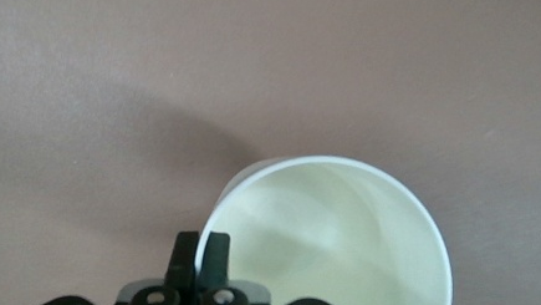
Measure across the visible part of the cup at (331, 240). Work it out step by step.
Actual size: about 7.9 cm
Endpoints: (217, 203), (450, 279)
Apparent size = sqrt((450 - 217)^2 + (279 - 203)^2) = 245 px
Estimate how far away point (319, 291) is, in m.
0.201
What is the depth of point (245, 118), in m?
0.256
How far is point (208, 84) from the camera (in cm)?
25.6
